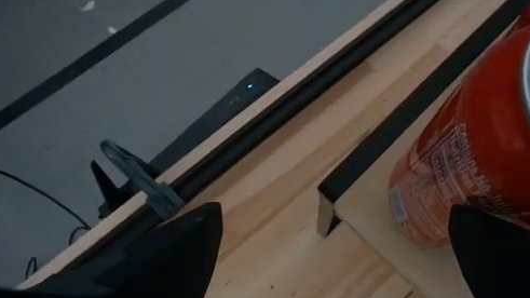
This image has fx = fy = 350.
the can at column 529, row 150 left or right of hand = right
